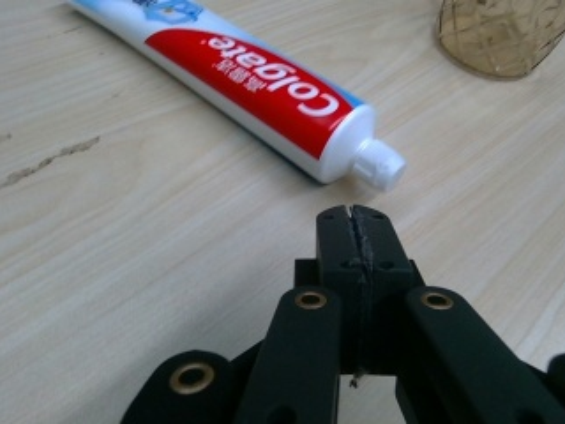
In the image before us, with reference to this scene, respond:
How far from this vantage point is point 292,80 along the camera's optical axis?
0.520ft

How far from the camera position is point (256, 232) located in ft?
0.527

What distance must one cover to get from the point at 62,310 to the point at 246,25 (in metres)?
0.181

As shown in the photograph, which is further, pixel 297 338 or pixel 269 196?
pixel 269 196

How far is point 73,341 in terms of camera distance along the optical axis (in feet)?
0.446

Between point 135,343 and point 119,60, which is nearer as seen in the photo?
point 135,343

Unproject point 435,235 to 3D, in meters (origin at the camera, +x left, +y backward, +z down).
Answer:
(-0.068, -0.164, 0.011)

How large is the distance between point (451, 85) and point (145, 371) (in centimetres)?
21.0

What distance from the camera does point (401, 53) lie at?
22.8cm

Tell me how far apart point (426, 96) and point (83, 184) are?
17.8cm

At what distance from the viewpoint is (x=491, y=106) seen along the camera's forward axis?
0.685ft

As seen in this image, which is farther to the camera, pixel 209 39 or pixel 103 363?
pixel 209 39

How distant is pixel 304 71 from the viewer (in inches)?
6.46

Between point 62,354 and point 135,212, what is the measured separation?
0.186 ft

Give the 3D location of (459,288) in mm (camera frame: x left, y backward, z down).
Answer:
(-73, -152, 32)

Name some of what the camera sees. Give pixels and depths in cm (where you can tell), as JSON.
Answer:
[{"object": "toothpaste tube", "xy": [251, 83], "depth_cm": 16.1}, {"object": "amber glass mug", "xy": [509, 29]}]

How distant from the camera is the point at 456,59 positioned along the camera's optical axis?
8.83 inches

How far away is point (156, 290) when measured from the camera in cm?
14.6
